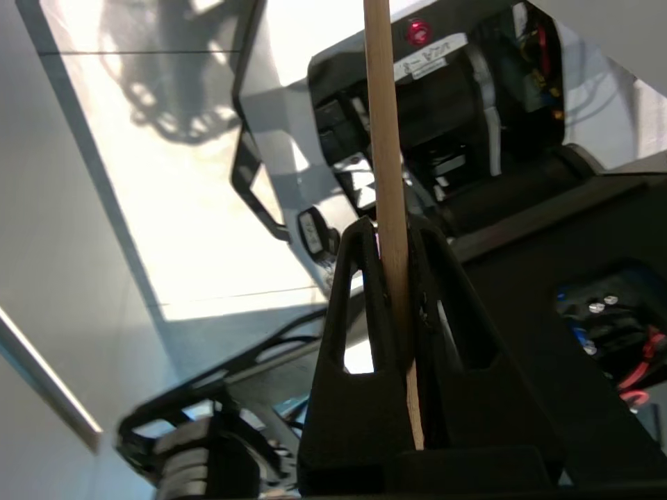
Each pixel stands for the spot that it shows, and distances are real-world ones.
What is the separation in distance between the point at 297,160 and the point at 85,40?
1.235ft

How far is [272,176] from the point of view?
615 mm

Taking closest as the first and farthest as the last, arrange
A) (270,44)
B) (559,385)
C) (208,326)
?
1. (559,385)
2. (270,44)
3. (208,326)

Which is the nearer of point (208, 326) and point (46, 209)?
point (46, 209)

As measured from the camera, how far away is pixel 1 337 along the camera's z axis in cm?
44.3

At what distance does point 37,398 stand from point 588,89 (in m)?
0.764

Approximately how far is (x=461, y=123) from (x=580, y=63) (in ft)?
0.543

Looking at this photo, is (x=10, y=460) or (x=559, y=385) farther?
(x=10, y=460)

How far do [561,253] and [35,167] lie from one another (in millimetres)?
575

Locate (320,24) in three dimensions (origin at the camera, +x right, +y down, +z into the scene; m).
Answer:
(-0.014, -0.239, 0.477)

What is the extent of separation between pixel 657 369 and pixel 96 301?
2.327 ft

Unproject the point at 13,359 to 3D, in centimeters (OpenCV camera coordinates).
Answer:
(-31.8, 10.9, 45.7)

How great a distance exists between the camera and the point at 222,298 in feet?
3.638

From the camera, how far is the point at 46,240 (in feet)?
1.827

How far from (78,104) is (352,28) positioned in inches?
19.42

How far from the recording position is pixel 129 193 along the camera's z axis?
85.6 centimetres

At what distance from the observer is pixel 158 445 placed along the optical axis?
0.385 metres

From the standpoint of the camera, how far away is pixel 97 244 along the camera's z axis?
0.722 metres

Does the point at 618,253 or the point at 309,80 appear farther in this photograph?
the point at 309,80

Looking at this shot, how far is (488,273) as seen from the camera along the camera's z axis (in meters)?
0.317

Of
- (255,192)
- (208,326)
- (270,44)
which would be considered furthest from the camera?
(208,326)

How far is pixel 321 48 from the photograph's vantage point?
49.5 centimetres

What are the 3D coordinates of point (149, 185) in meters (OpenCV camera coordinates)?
(-0.343, -0.120, 0.855)
